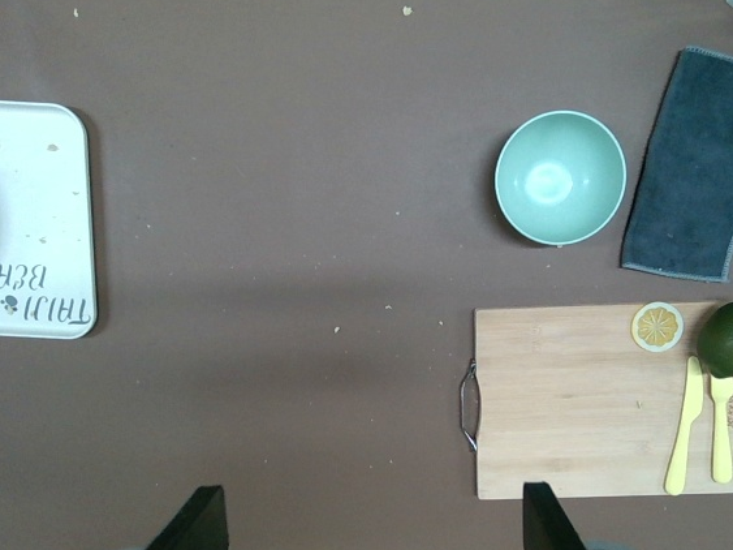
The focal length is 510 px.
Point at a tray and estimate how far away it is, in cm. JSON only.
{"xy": [35, 215], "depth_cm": 57.4}
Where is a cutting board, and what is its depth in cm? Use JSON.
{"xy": [576, 399], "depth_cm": 58.7}
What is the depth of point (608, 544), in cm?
62.6
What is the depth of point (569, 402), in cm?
58.8
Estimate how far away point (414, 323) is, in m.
0.588
